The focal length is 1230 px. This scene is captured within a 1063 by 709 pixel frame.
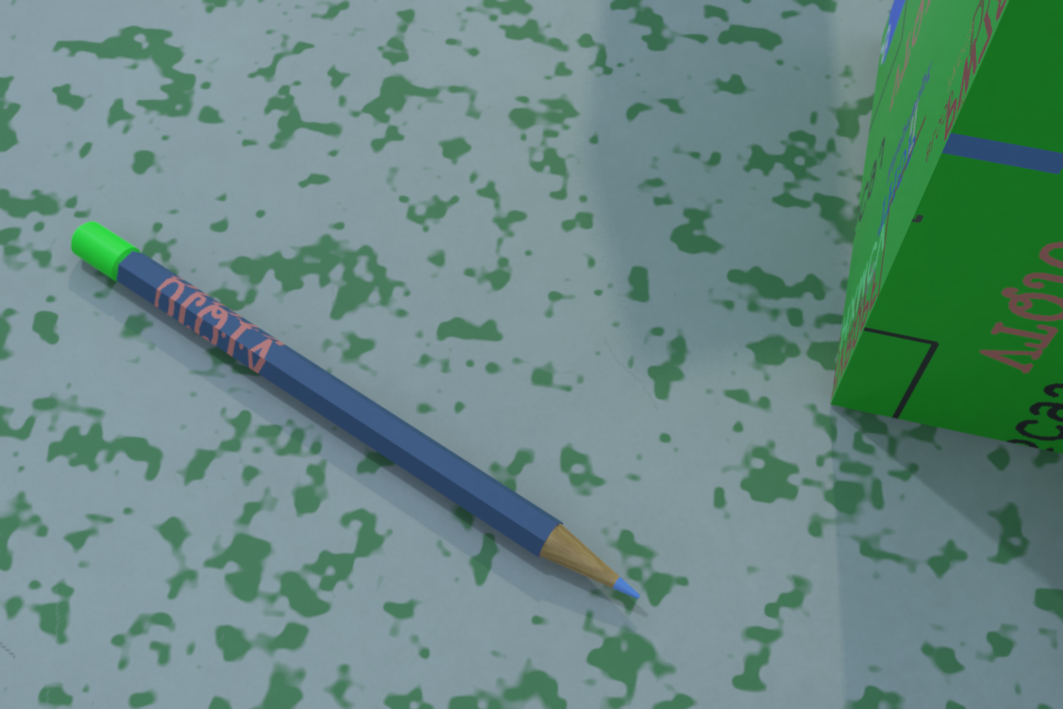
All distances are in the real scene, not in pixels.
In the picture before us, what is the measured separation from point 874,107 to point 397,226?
0.351 feet

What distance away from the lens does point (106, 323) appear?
24.5 centimetres

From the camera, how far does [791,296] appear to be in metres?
0.247

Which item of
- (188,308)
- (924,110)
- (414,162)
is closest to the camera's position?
(924,110)

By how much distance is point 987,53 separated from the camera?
0.503ft

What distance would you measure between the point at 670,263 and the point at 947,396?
0.201 ft

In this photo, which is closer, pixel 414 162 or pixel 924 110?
pixel 924 110

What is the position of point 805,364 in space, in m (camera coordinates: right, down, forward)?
(0.053, 0.002, 0.239)

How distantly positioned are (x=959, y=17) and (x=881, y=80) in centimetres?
8.7

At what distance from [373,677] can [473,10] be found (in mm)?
158

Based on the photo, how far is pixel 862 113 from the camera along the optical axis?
0.892ft

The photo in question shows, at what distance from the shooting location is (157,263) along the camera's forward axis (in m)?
0.246

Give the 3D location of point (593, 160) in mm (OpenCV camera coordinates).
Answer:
(13, -42, 265)

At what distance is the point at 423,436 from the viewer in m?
0.225

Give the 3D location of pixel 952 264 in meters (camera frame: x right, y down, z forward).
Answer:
(0.065, -0.014, 0.190)

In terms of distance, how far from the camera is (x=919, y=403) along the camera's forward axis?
226 millimetres

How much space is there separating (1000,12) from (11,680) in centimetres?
18.5

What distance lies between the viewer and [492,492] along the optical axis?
218mm

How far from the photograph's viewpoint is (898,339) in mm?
210

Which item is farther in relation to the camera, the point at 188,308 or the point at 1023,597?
the point at 188,308

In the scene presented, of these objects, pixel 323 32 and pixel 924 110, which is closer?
pixel 924 110

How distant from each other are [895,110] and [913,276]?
0.049 meters

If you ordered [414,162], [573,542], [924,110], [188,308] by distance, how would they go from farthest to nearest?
[414,162] → [188,308] → [573,542] → [924,110]
